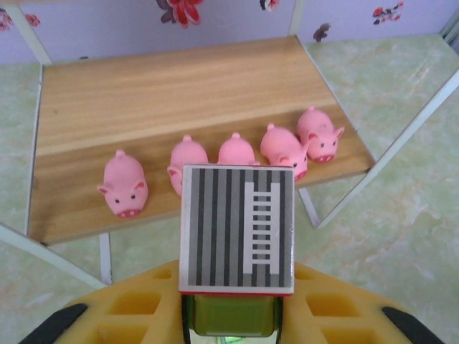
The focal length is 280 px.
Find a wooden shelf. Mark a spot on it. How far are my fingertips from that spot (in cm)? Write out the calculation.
Where the fingertips would meet: at (232, 259), depth ≈ 9.5 cm
Wooden shelf: at (164, 85), depth ≈ 29.0 cm
Forward = object depth - fingertip depth = 29.0 - 9.5 = 19.5 cm
Right of the fingertips ≈ -6.8 cm
Down from the fingertips ≈ -11.9 cm
Total distance = √(forward² + right² + down²) = √(19.5² + (-6.8)² + (-11.9)²) = 23.8 cm
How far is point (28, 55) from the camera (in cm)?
51.6
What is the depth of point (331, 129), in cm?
24.1
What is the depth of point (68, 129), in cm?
25.5
